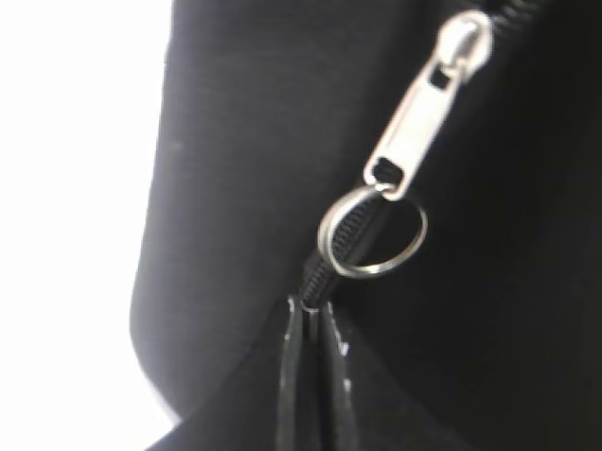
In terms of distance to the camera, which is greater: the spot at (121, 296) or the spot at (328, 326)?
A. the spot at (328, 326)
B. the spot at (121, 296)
B.
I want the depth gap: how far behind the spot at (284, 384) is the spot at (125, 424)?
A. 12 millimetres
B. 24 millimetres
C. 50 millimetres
C.
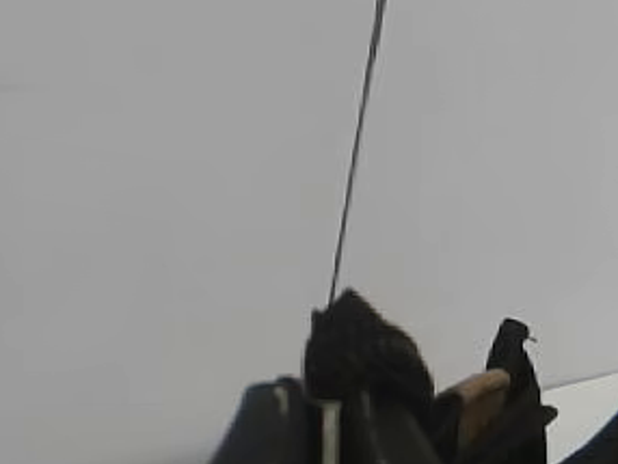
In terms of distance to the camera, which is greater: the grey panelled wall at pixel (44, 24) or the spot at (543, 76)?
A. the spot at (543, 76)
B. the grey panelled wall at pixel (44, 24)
A.
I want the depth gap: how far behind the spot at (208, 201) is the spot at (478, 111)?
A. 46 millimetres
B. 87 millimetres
B.
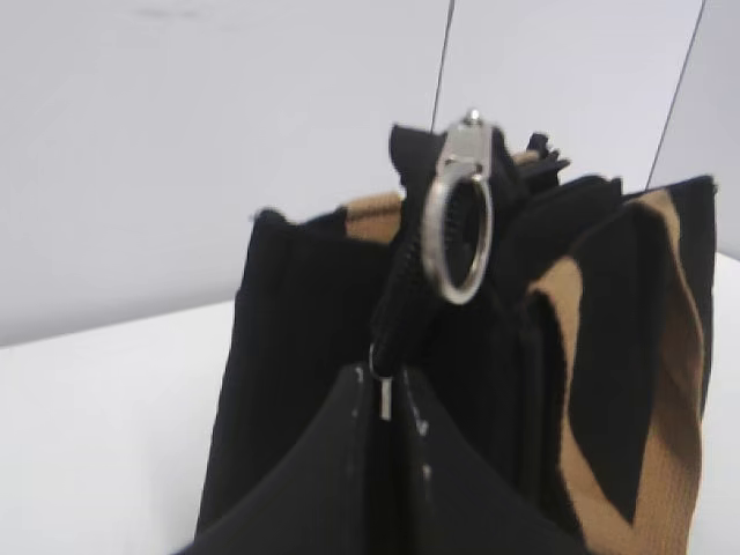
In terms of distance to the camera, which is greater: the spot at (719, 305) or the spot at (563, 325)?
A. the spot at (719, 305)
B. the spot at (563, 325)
A.
